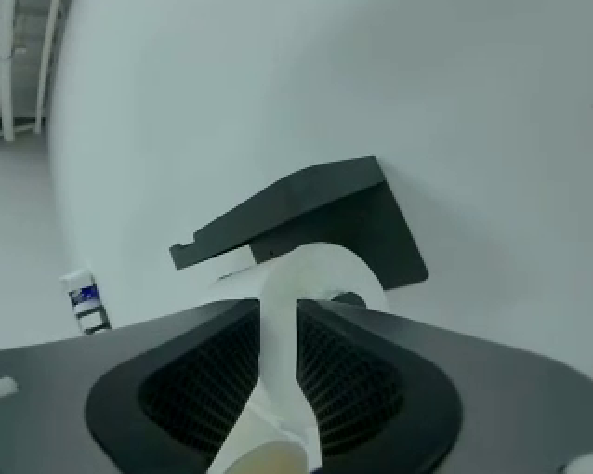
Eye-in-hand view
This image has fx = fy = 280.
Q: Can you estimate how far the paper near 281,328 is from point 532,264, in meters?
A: roughly 0.142 m
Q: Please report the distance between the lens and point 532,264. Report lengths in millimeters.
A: roughly 140 mm
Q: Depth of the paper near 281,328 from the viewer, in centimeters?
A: roughly 11.9 cm
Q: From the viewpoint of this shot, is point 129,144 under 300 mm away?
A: no
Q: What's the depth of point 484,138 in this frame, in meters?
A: roughly 0.132 m
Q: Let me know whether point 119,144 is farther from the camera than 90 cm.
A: no
